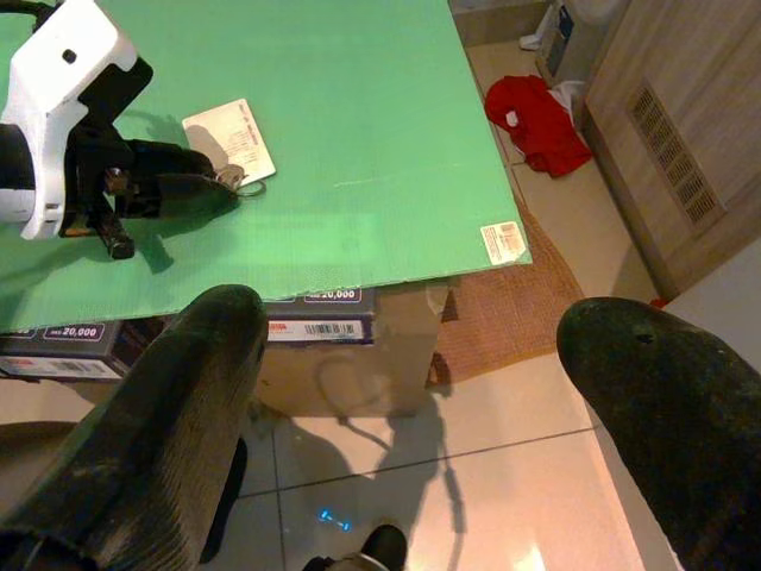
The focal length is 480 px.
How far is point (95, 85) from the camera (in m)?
0.213
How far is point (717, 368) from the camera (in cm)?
6.7
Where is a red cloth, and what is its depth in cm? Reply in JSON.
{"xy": [538, 119], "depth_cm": 98.6}
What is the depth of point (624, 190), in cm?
88.0
